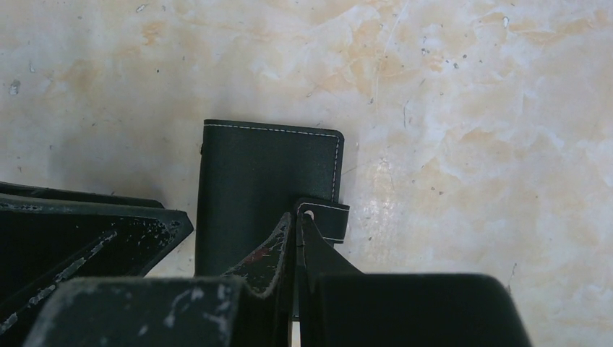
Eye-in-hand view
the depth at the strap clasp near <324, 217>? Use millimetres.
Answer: 172 mm
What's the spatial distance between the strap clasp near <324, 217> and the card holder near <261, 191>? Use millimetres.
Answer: 38 mm
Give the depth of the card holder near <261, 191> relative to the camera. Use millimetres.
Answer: 173 mm
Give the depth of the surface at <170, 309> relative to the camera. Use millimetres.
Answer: 31 mm
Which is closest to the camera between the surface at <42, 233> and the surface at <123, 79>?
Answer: the surface at <42, 233>
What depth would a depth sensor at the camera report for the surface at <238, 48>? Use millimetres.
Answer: 181 mm
